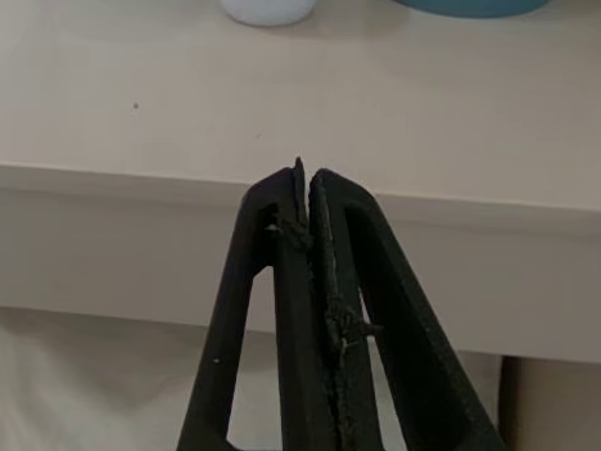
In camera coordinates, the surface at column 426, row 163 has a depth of 382 millimeters.
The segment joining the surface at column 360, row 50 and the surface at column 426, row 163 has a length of 110 millimeters.
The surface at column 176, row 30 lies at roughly 477 millimeters from the camera.
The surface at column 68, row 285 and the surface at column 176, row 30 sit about 160 millimeters from each other.
